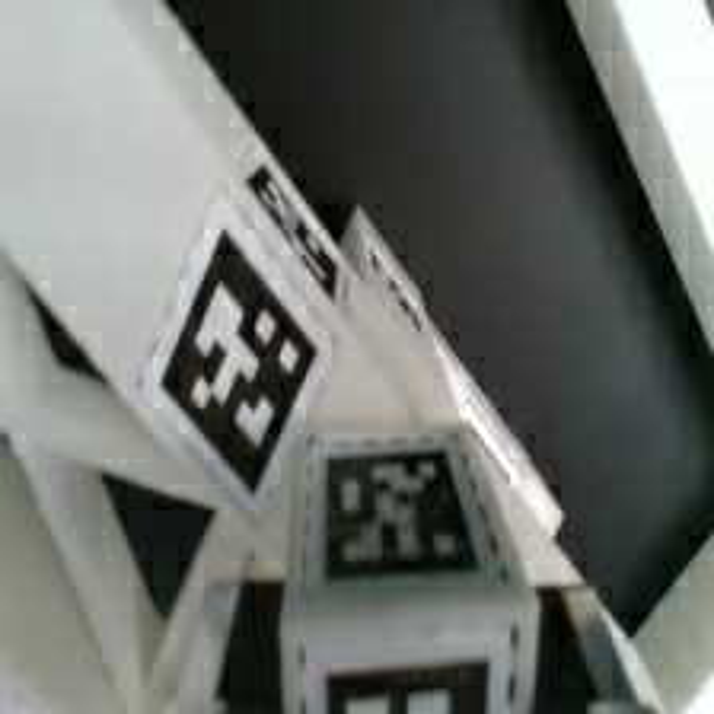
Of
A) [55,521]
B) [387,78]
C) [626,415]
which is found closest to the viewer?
[55,521]

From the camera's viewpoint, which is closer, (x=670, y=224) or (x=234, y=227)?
(x=234, y=227)

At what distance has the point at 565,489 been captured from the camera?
20.7 cm

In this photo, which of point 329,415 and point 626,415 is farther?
point 626,415

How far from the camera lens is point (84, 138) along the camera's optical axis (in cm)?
9.5

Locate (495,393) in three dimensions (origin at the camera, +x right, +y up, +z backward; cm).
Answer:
(5.3, -0.9, -19.9)

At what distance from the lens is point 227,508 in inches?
4.30

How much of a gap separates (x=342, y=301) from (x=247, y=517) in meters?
0.034

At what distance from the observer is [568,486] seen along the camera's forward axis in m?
0.207

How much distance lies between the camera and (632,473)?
0.679ft

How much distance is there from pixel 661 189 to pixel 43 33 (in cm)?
18.0

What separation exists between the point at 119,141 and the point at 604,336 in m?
0.174

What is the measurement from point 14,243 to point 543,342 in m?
0.170

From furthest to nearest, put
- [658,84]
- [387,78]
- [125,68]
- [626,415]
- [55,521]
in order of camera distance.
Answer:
[626,415]
[387,78]
[658,84]
[55,521]
[125,68]

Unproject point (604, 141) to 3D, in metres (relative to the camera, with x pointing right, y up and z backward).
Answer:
(0.088, 0.043, -0.184)

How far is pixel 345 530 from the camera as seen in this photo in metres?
0.073

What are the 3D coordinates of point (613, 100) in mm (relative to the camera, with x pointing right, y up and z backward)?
(87, 49, -175)

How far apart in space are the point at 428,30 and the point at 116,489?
15.4cm

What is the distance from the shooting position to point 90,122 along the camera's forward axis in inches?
3.71

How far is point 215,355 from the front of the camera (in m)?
0.103

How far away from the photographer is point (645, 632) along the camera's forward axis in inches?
8.50

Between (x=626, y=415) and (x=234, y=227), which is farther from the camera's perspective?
(x=626, y=415)

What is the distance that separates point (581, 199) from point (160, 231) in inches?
5.93
